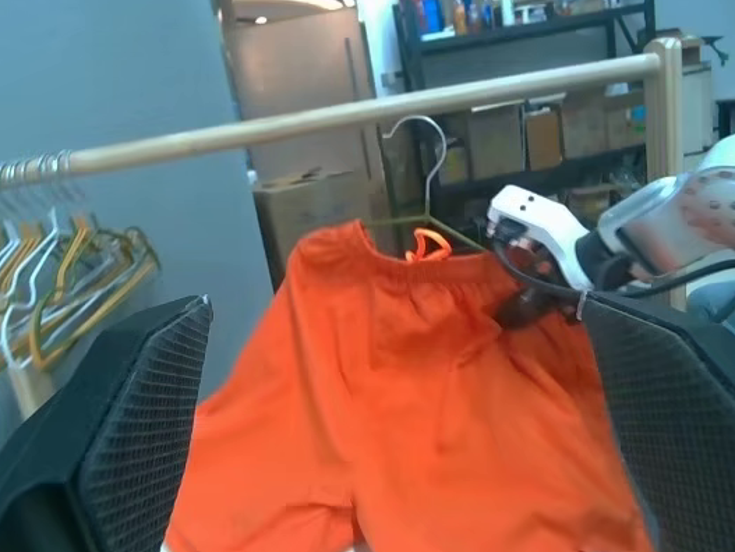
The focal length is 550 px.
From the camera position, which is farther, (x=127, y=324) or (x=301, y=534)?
(x=301, y=534)

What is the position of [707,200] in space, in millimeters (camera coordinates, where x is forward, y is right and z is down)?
(328, 202, -45)

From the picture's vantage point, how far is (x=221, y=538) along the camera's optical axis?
40.6 cm

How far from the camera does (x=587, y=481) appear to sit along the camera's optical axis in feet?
1.325

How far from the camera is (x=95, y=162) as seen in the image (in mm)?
531

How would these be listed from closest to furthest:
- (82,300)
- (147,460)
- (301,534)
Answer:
(147,460) → (301,534) → (82,300)

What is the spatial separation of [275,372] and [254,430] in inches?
2.15

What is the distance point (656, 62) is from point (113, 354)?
562 millimetres

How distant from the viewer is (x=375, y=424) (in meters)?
0.476

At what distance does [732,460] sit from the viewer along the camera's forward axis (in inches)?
2.62

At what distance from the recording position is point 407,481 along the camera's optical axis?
0.429m

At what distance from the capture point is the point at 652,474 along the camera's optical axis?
8.3 centimetres

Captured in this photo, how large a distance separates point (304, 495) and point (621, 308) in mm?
387

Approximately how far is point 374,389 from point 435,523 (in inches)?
5.41

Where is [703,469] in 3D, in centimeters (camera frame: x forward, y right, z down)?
(7.2, 4.3, 2.5)

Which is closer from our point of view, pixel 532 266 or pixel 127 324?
pixel 127 324

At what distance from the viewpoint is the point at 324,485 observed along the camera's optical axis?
1.425 ft
